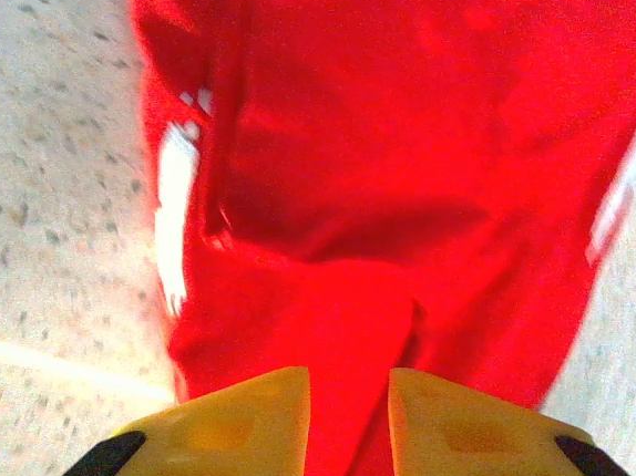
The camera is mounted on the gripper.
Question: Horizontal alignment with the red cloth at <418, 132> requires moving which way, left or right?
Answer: right

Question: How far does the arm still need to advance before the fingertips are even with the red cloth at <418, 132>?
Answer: roughly 76 millimeters

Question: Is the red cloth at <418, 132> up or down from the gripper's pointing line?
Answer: up

